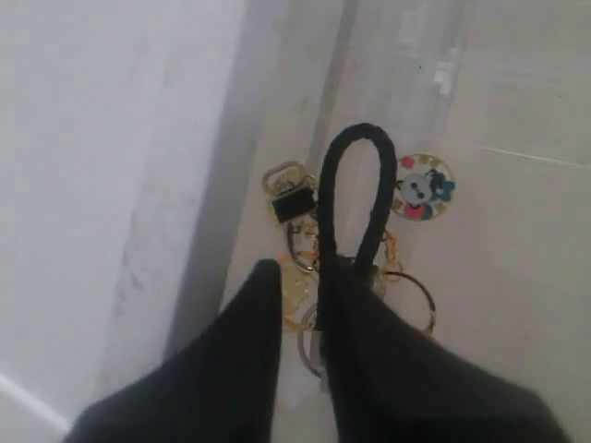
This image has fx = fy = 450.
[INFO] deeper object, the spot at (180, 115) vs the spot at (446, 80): the spot at (446, 80)
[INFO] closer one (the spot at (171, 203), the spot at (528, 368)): the spot at (171, 203)
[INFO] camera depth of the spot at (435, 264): 0.314 m
